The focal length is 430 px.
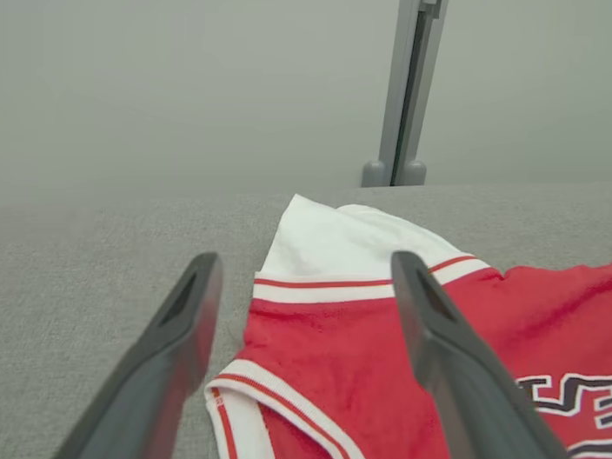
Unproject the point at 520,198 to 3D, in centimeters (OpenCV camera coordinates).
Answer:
(20.9, -3.0, 40.5)

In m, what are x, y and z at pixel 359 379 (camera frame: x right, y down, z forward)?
(0.029, 0.078, 0.221)

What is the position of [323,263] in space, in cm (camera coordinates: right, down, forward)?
(1.3, 2.2, 26.9)

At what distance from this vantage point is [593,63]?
67.7cm

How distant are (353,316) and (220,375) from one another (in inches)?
3.27

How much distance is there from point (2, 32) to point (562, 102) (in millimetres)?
869

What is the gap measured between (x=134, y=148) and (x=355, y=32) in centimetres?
39.0

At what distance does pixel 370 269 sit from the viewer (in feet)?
0.89

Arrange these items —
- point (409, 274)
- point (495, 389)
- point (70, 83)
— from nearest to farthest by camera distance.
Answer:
1. point (495, 389)
2. point (409, 274)
3. point (70, 83)

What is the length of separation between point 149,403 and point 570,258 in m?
0.34

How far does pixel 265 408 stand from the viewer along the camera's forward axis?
0.691 ft

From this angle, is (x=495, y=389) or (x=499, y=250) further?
(x=499, y=250)

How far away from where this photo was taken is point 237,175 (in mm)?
740

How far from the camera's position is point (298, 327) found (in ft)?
0.83

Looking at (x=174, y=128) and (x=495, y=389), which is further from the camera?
(x=174, y=128)

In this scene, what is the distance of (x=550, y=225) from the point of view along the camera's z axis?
14.07 inches

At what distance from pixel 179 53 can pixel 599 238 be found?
57.2 centimetres

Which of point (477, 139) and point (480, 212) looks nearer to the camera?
point (480, 212)

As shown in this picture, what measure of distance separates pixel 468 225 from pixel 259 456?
254 mm

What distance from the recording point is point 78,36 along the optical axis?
595 millimetres

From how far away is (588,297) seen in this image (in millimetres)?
263

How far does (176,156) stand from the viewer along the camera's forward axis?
710mm

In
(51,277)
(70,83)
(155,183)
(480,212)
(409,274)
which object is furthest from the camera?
(155,183)
